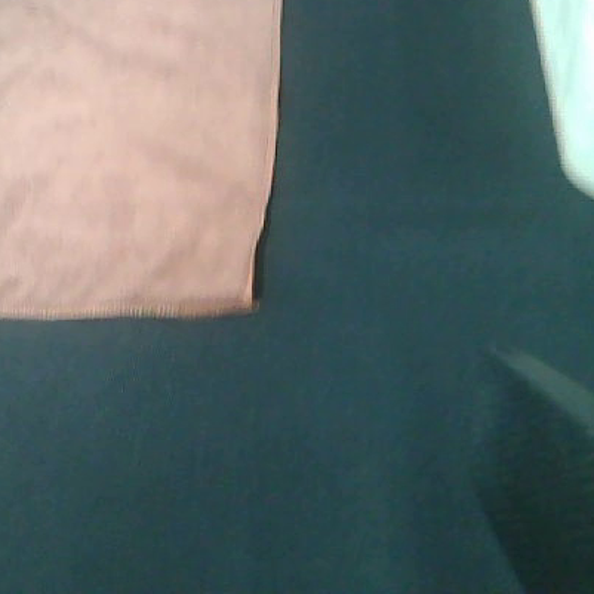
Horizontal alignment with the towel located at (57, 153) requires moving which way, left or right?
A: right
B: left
B
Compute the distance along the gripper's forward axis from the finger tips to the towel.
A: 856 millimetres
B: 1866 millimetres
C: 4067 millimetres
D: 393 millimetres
D
